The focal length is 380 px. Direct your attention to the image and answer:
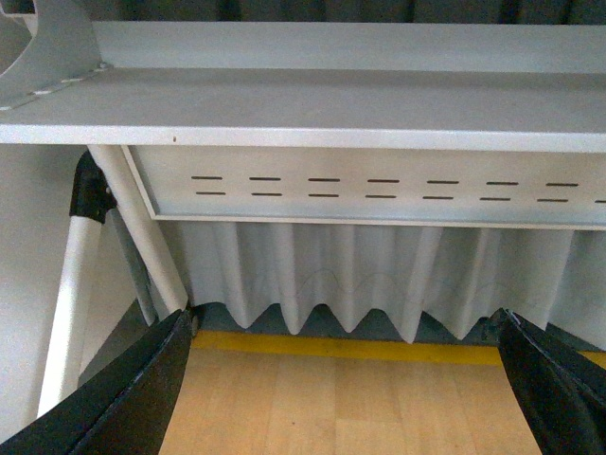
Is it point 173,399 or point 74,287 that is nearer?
point 173,399

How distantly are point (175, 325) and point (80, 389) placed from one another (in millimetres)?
24

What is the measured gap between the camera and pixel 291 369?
2.494 feet

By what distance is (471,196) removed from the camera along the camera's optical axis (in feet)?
1.824

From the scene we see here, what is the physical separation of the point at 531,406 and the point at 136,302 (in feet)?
2.677

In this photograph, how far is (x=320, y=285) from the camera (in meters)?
0.782

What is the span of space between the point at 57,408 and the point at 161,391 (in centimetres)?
2.1

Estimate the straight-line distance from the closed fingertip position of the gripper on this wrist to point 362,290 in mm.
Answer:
667

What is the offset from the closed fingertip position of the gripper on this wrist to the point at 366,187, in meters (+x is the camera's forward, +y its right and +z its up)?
(0.460, 0.086, 0.089)

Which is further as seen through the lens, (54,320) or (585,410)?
(54,320)

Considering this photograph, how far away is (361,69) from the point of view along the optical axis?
0.461 metres

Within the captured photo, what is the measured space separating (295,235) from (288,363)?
0.275 metres

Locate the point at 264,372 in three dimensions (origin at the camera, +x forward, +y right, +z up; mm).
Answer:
(753, -76, -277)

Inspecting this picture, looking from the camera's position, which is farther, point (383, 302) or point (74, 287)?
point (383, 302)

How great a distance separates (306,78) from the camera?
1.552 ft

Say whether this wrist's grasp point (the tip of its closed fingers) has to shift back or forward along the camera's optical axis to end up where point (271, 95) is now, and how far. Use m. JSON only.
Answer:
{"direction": "forward", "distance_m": 0.355}

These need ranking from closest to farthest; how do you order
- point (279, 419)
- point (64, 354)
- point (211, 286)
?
1. point (64, 354)
2. point (279, 419)
3. point (211, 286)

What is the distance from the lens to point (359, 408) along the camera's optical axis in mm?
687

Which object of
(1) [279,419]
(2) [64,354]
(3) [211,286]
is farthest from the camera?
(3) [211,286]

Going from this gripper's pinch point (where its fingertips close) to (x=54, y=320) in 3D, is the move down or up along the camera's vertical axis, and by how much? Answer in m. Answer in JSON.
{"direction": "down", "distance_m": 0.092}

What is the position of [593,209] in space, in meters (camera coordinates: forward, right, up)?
(0.569, 0.441, 0.036)

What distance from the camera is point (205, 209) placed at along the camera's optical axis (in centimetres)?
59.6

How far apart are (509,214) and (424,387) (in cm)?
36.4

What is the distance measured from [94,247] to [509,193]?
604mm

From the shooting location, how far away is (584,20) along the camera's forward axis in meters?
0.484

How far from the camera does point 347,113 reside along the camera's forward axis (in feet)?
1.387

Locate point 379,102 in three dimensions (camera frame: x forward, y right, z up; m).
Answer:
(0.450, 0.091, 0.155)
